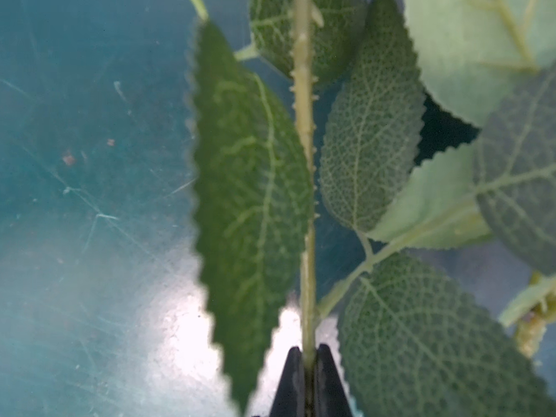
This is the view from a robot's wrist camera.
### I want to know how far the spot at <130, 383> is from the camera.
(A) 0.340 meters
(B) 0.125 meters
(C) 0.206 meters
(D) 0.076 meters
(B)

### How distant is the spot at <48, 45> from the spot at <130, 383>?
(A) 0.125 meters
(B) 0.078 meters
(A)

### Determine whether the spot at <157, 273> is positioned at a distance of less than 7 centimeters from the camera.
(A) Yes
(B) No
(B)

